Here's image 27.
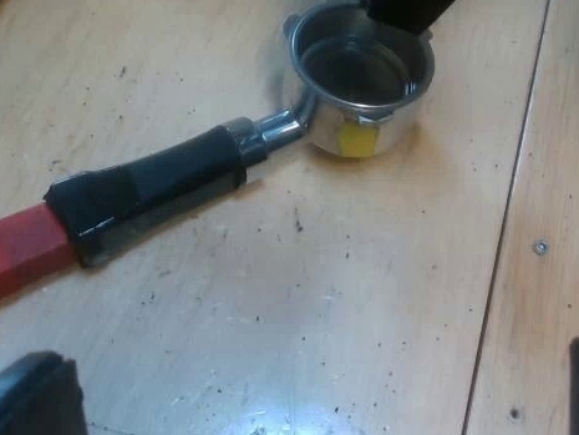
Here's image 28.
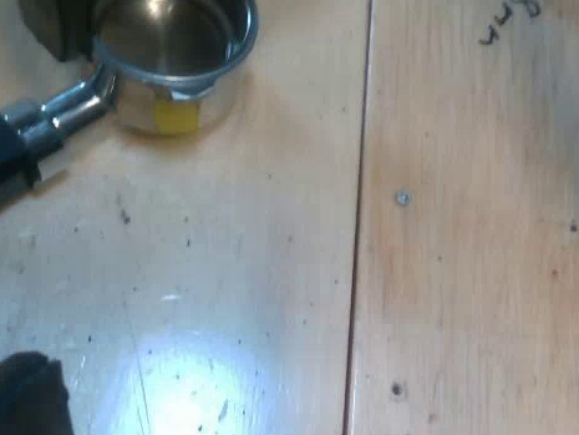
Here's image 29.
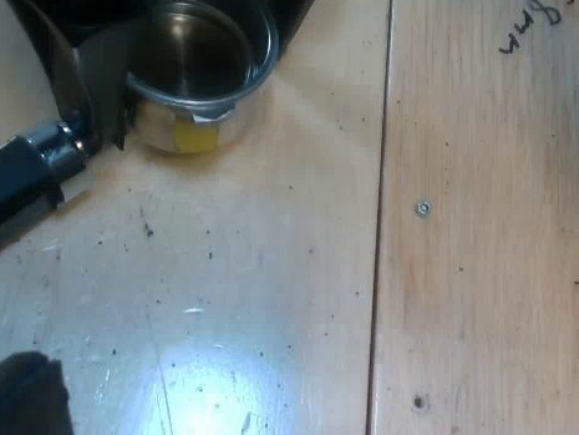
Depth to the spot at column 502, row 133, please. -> approximately 296mm
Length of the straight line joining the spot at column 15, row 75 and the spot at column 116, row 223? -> approximately 66mm
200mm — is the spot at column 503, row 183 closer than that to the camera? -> no
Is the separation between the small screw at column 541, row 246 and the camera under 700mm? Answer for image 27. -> yes
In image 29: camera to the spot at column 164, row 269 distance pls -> approximately 254mm
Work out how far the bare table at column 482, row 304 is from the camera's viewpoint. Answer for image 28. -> approximately 269mm
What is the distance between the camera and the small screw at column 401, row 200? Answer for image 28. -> approximately 278mm
